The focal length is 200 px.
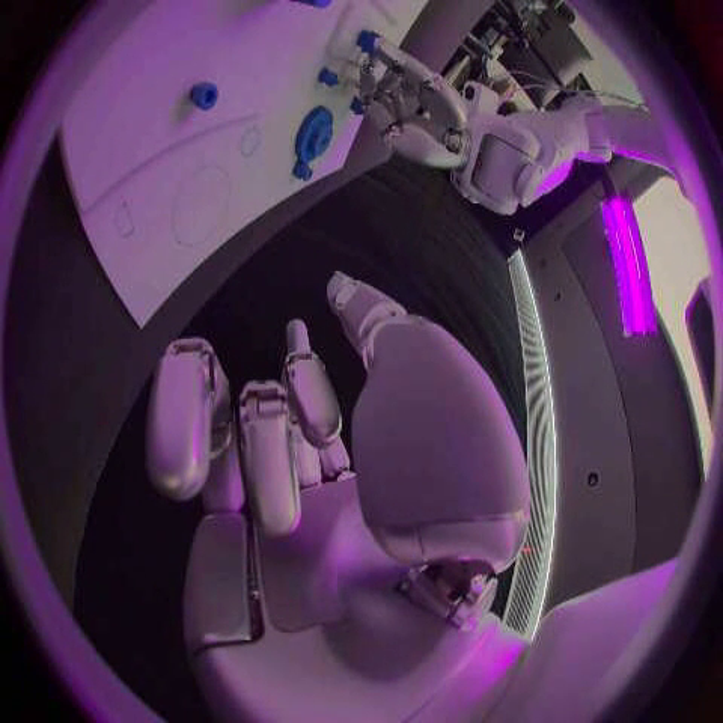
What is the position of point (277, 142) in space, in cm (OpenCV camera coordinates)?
(-7.9, -18.1, 15.4)

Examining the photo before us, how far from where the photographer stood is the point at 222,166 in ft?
0.384

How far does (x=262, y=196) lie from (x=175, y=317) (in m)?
0.150

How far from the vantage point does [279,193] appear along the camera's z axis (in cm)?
22.1

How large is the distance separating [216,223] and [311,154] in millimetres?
132

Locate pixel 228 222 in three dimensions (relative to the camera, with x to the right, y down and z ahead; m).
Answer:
(-0.131, -0.116, 0.168)

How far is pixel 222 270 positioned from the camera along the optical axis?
0.221m

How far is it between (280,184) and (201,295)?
0.490 feet

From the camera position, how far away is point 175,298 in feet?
0.531

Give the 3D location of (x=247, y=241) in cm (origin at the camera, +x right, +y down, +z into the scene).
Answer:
(-14.8, -13.3, 24.1)

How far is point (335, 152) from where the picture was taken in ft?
0.889

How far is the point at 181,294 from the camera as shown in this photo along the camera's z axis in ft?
0.551

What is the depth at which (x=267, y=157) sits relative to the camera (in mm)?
157

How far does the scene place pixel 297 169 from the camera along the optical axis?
20.8 centimetres

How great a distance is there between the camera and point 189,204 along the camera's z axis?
0.361 ft
